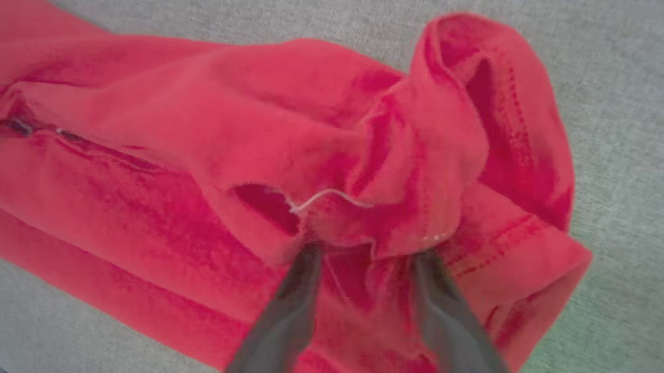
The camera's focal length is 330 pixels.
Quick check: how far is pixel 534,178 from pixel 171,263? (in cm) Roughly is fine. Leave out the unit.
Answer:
15
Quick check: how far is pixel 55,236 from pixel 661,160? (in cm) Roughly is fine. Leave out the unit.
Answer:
26
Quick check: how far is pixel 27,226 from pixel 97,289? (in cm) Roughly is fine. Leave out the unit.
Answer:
5
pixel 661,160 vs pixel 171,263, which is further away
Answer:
pixel 171,263
